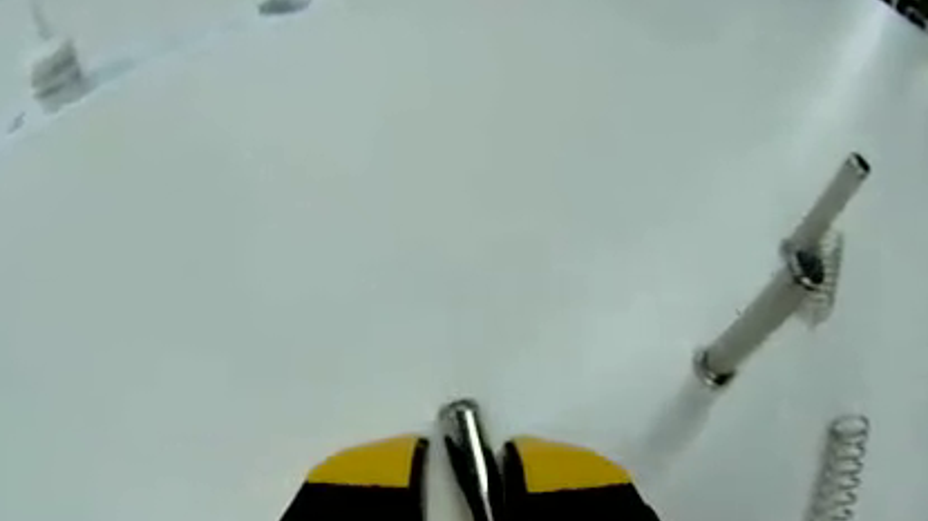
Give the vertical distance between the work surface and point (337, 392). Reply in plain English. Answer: It's 0 mm up.
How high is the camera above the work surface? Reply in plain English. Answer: It's 132 mm up.
